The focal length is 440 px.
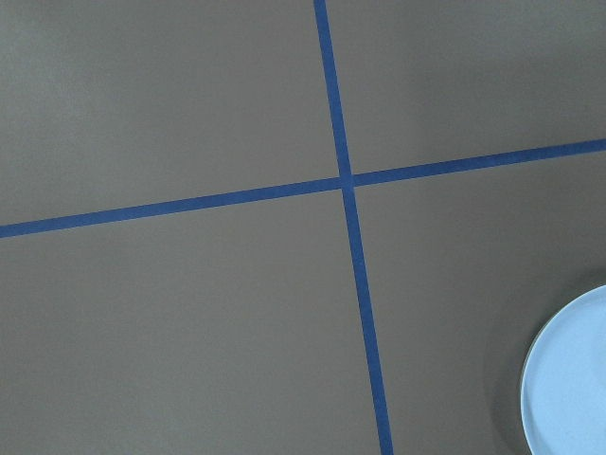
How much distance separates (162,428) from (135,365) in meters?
0.06

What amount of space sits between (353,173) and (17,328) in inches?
12.18

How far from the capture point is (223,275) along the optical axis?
1.195ft

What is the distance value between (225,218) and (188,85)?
0.12 metres

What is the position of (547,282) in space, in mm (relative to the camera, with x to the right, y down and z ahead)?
(200, 43, 359)

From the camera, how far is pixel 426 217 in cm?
36.3

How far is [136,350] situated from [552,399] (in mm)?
339

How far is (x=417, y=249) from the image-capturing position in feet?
1.19

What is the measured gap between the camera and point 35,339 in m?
0.37

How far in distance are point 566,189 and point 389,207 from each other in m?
0.15

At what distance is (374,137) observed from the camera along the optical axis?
1.203 feet

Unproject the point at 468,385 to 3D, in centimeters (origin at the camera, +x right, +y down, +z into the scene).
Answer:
(13.4, 12.7, 35.7)

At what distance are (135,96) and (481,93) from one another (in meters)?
0.29

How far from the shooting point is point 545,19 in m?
0.37

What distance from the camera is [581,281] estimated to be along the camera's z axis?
0.36 metres

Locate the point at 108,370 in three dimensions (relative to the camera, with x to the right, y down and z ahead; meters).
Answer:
(-0.161, 0.116, 0.363)

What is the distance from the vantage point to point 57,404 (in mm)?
363

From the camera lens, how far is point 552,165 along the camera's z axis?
1.191ft
